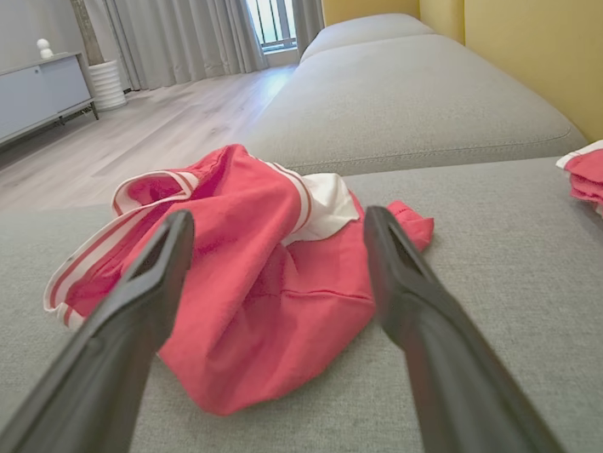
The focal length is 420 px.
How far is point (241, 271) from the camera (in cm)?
23.4
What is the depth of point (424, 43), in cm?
127.5
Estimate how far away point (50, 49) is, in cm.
301.0
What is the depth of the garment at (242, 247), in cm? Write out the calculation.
Actual size ≈ 13.3 cm
Opposite edges: (168, 366), (290, 171)
Size in the image = √((290 − 168)² + (366 − 171)²) = 230 px
Depth = focal length × actual size / size in the image = 420 × 13.3 / 230 = 24.3 cm
